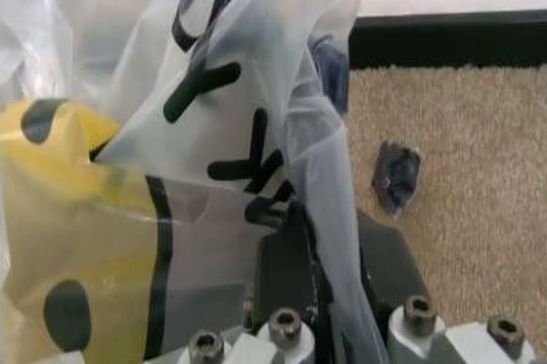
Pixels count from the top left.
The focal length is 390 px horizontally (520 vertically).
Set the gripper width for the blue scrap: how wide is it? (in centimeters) 4.3 centimetres
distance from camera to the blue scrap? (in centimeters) 38.8 centimetres
